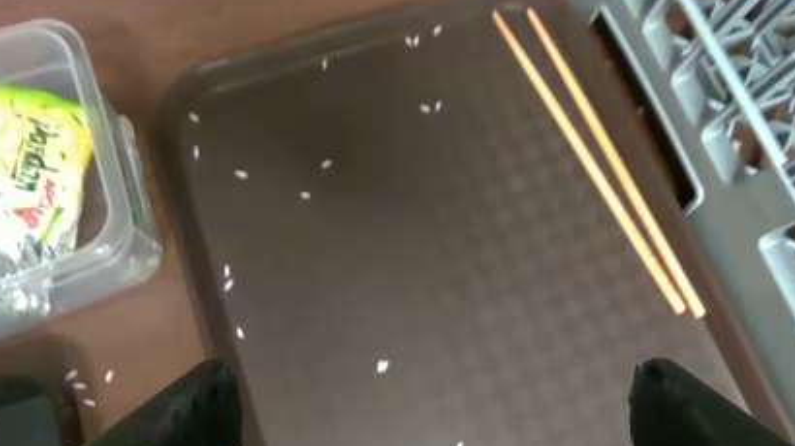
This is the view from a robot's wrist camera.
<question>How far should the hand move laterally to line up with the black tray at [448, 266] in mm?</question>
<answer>right by 6 millimeters</answer>
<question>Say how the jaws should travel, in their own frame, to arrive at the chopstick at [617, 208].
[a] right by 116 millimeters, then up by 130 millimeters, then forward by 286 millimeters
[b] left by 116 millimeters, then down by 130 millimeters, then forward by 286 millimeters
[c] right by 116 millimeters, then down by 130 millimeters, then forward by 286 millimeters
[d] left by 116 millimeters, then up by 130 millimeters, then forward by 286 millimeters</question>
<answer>[c] right by 116 millimeters, then down by 130 millimeters, then forward by 286 millimeters</answer>
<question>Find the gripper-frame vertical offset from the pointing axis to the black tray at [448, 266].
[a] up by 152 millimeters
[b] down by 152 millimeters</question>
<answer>[b] down by 152 millimeters</answer>
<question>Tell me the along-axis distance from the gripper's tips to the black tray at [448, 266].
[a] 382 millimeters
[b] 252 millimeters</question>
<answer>[b] 252 millimeters</answer>
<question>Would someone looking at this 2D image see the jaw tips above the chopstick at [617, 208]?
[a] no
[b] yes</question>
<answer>[a] no</answer>
